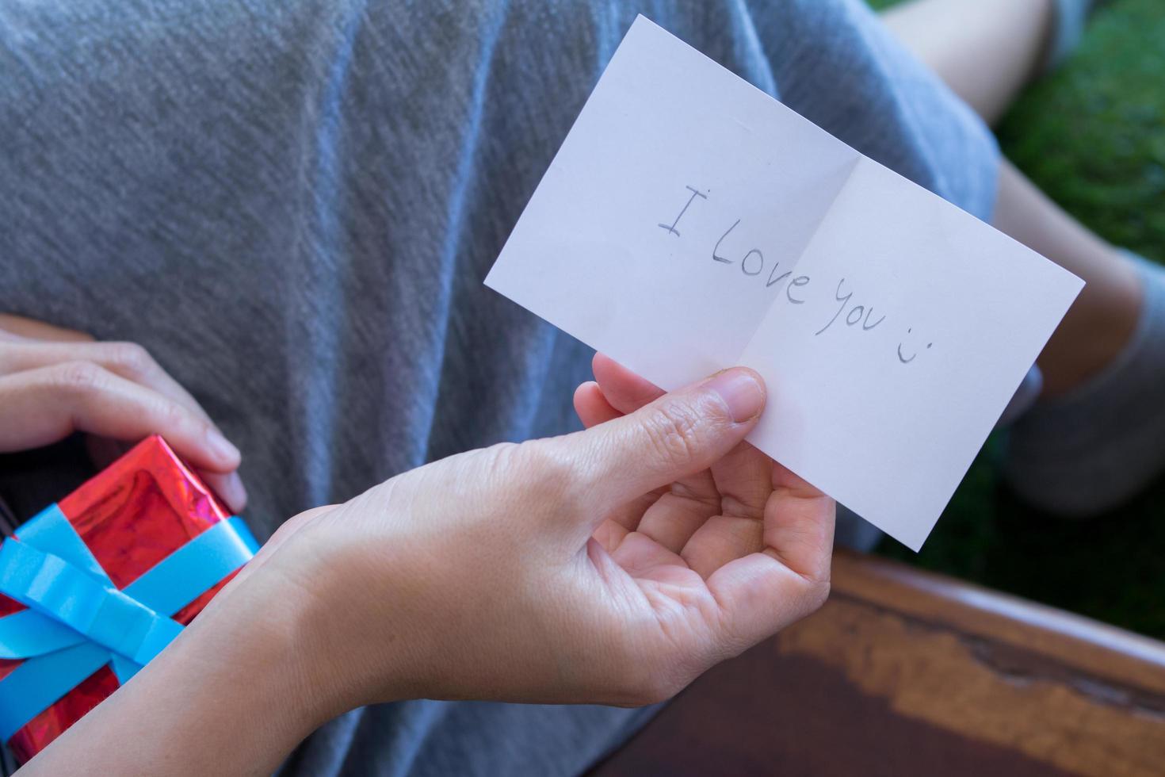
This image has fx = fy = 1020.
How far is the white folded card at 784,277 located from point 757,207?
approximately 2.2 cm
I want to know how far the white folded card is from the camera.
approximately 30.0 cm
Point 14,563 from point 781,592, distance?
approximately 22.6 cm
